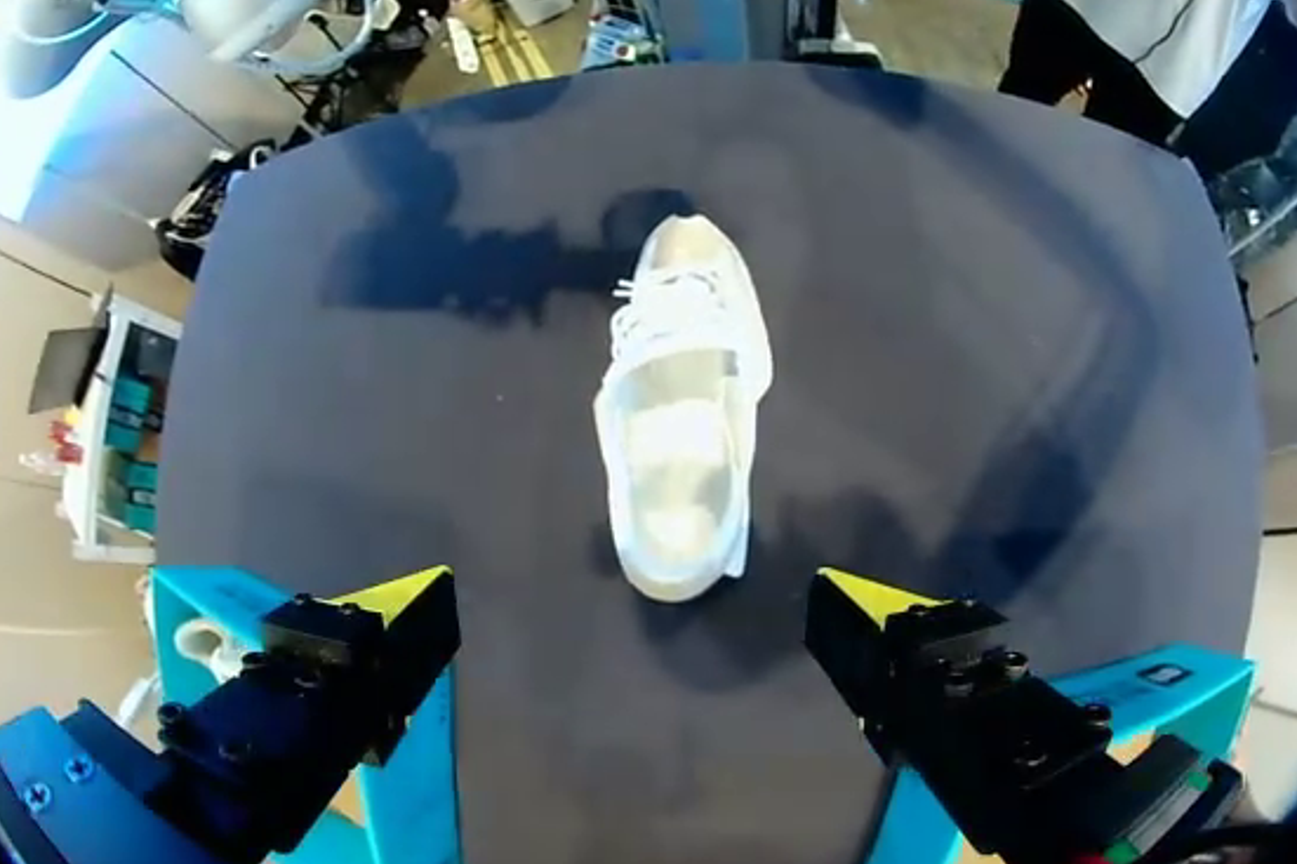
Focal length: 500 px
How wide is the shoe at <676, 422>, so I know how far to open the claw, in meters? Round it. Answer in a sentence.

To grasp the shoe at <676, 422>, the gripper must open about 0.10 m.

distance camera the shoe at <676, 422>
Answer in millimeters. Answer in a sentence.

The distance between the lens and the shoe at <676, 422> is 298 mm.

